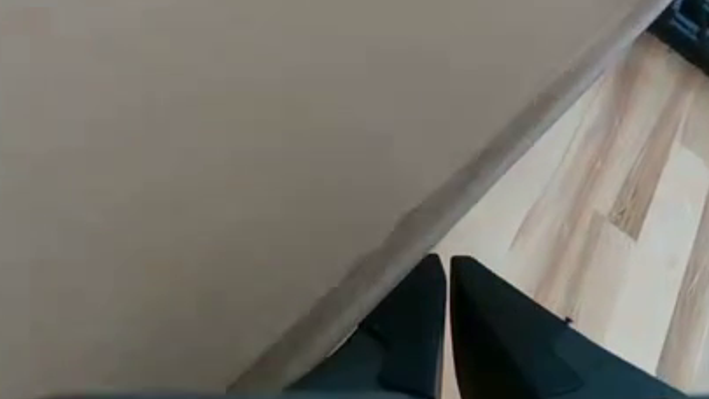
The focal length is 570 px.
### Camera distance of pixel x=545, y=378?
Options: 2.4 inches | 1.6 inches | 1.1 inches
2.4 inches

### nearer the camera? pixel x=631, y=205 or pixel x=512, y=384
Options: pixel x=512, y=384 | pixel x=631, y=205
pixel x=512, y=384

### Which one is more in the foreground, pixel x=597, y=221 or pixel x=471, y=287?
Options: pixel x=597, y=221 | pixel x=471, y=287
pixel x=471, y=287

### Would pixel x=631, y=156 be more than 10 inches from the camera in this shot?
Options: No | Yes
Yes

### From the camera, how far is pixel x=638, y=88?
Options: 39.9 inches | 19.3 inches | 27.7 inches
19.3 inches

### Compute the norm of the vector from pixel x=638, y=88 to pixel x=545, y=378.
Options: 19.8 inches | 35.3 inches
19.8 inches

